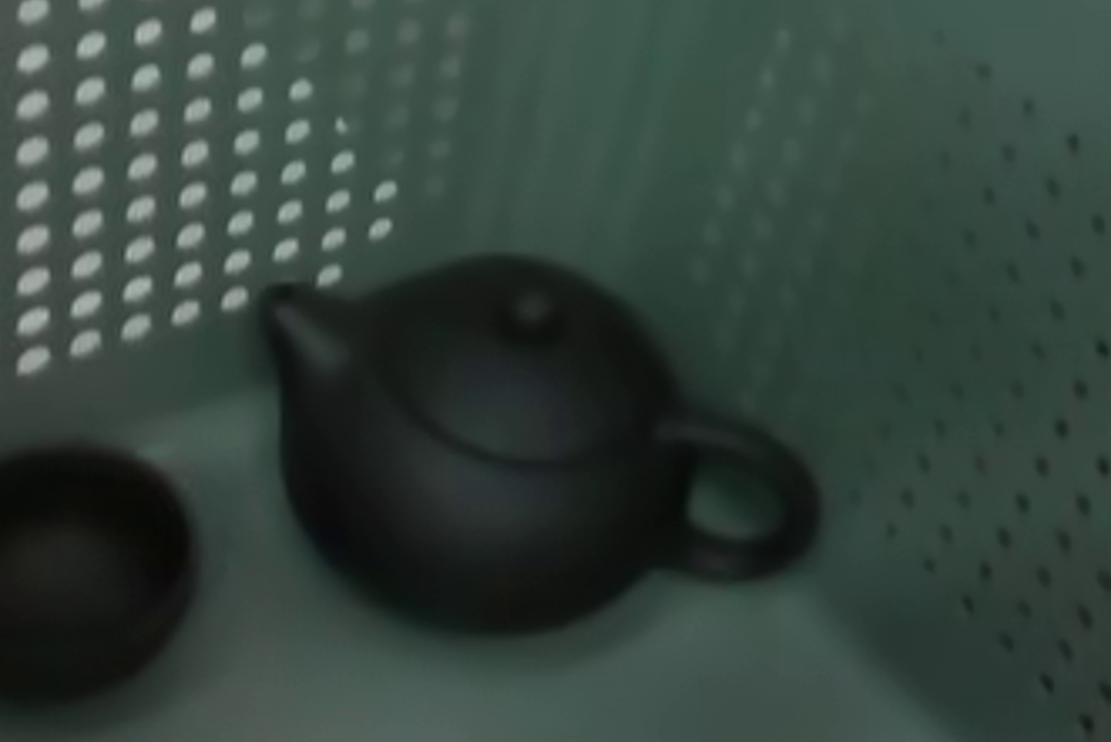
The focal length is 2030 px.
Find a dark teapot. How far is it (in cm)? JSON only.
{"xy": [495, 448], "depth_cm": 37.1}
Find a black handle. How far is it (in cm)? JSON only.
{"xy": [706, 552], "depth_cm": 40.9}
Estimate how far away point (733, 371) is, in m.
0.419
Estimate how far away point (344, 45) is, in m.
0.374
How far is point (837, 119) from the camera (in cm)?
37.1
